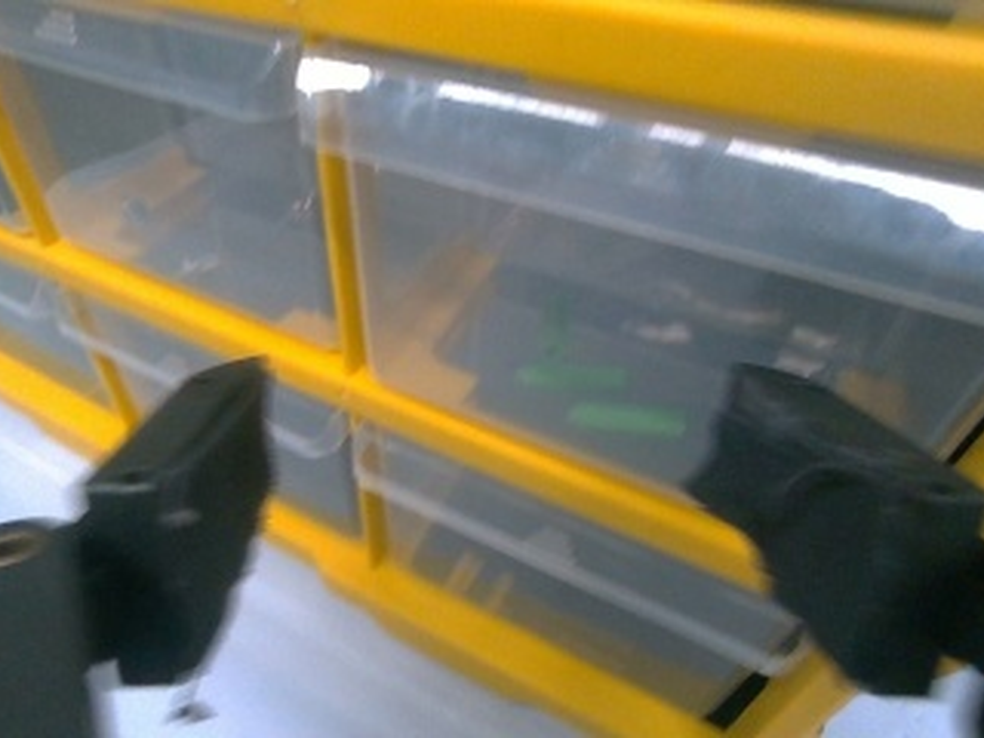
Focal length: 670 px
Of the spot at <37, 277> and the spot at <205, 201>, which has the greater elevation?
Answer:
the spot at <205, 201>
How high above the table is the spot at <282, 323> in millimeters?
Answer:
123 millimetres
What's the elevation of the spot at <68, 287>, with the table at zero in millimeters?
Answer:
107 millimetres
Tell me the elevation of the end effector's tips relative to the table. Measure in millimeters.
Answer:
155 millimetres
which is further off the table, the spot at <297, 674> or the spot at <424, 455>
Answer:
the spot at <424, 455>
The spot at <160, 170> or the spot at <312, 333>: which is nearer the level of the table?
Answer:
the spot at <312, 333>
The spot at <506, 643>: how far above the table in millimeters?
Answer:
26 millimetres
